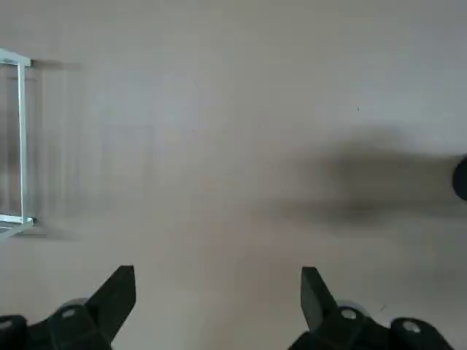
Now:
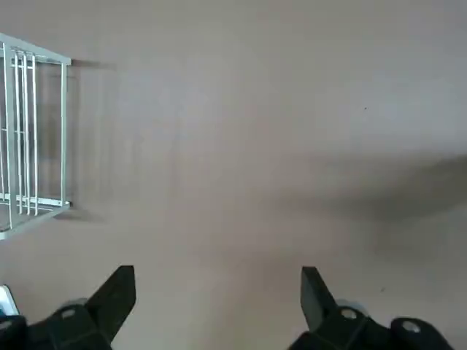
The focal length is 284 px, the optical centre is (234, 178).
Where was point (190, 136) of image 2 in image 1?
[165, 142]
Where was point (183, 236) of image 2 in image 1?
[160, 252]
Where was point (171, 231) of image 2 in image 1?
[147, 247]
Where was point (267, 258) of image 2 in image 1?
[254, 274]
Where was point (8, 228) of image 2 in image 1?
out of view
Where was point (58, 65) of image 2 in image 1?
[16, 66]
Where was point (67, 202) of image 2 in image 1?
[30, 218]
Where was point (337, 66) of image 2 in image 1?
[324, 61]
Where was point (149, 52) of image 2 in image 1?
[117, 50]
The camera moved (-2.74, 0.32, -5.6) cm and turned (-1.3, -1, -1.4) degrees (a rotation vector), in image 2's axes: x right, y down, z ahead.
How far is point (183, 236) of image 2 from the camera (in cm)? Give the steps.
Match in image 1: (160, 252)
Lens distortion: small
With the camera's turn undone = (160, 252) rotated by (1.3, 1, 1.4) degrees = (164, 243)
Disparity in x = 164 - 183 = -19 px
Pixels from centre = 164 - 234 = -70 px
Depth = (focal length * move right - pixels from centre * move ahead) / disparity = (284 * (-2.74) - (-70) * (-5.6)) / (-19) = (-778.16 - 392) / (-19) = -1170.16 / (-19) = 61.6 cm
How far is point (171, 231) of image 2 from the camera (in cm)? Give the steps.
Match in image 1: (147, 247)
Lens distortion: small
With the camera's turn undone = (147, 247) rotated by (1.3, 1, 1.4) degrees = (151, 238)
Disparity in x = 151 - 171 = -20 px
Pixels from centre = 151 - 234 = -83 px
Depth = (focal length * move right - pixels from centre * move ahead) / disparity = (284 * (-2.74) - (-83) * (-5.6)) / (-20) = (-778.16 - 464.8) / (-20) = -1242.96 / (-20) = 62.1 cm
